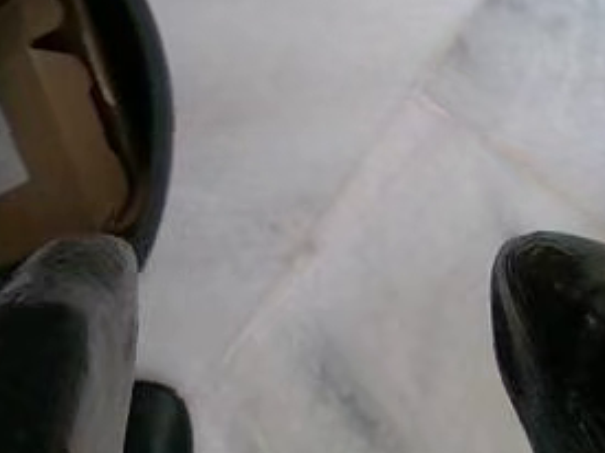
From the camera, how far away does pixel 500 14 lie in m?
0.695

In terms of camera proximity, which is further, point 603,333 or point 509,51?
point 509,51

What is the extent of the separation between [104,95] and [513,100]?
1.230ft

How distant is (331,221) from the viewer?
66.4 cm

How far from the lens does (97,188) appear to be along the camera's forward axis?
1.460 ft

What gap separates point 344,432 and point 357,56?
27.7cm

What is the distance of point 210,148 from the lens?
66.0 cm

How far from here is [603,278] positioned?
0.267 feet

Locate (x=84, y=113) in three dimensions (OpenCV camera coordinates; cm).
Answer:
(-10.8, -5.6, 43.3)

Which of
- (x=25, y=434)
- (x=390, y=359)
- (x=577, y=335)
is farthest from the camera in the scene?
(x=390, y=359)

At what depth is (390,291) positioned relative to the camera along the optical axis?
0.662 m

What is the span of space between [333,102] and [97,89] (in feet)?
0.944

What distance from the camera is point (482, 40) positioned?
692 mm

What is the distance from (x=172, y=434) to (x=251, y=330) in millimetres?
94

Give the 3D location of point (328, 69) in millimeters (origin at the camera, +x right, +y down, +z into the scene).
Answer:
(18, -117, 677)

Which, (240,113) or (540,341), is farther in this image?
(240,113)

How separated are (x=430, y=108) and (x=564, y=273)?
1.992ft

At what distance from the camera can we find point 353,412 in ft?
2.131

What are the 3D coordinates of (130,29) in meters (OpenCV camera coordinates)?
(-0.077, -0.087, 0.391)

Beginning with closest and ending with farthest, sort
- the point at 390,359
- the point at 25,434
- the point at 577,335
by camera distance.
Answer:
the point at 25,434
the point at 577,335
the point at 390,359

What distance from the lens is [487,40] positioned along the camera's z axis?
0.692 metres

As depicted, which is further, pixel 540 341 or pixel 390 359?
pixel 390 359

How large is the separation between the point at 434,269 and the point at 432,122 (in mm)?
110
